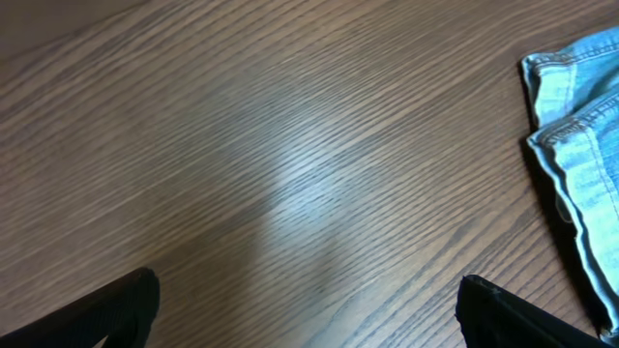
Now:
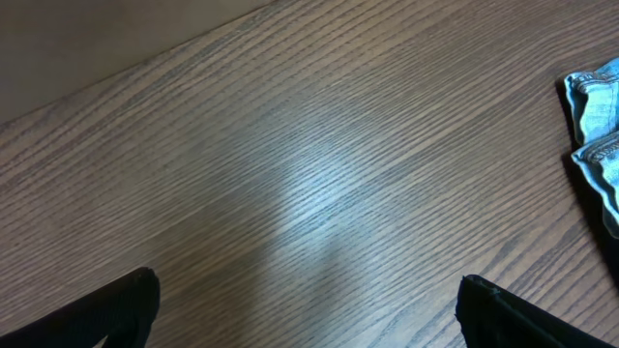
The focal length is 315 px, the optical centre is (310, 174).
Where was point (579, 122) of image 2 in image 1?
[534, 105]
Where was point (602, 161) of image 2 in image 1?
[554, 146]
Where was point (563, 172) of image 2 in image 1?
[520, 156]
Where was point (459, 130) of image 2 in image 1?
[417, 111]
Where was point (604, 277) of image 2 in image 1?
[553, 260]
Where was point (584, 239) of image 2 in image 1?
[537, 223]
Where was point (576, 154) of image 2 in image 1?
[532, 138]
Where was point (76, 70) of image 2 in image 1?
out of view
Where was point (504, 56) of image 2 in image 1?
[466, 34]
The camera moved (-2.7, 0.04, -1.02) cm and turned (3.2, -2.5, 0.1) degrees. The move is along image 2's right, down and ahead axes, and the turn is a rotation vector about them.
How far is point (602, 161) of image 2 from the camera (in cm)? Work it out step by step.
Match in image 1: (554, 146)
Lens distortion: small
With the camera's turn undone = (554, 146) rotated by (-3.2, 2.5, -0.1) degrees = (576, 163)
Parallax in x = 576 - 602 = -26 px
Pixels from centre = 576 - 310 = 266 px
Depth = (focal length × move right - pixels from centre × move ahead) / parallax = (315 × (-2.7) - 266 × (-1.02)) / (-26) = (-850.5 - (-271.32)) / (-26) = -579.18 / (-26) = 22.3 cm
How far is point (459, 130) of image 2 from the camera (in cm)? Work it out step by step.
Match in image 1: (417, 111)
Lens distortion: small
With the camera's turn undone = (417, 111) rotated by (-3.2, 2.5, -0.1) degrees = (431, 128)
Parallax in x = 431 - 459 = -28 px
Pixels from centre = 431 - 310 = 121 px
Depth = (focal length × move right - pixels from centre × move ahead) / parallax = (315 × (-2.7) - 121 × (-1.02)) / (-28) = (-850.5 - (-123.42)) / (-28) = -727.08 / (-28) = 26.0 cm
